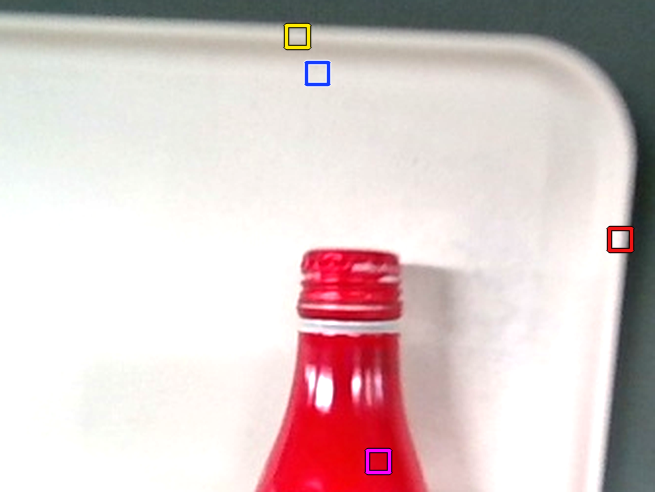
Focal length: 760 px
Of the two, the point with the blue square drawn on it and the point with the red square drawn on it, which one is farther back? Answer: point with the blue square drawn on it
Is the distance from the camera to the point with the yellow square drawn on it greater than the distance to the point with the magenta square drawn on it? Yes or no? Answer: Yes
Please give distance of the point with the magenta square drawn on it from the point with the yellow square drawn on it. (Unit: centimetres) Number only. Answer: 13.8
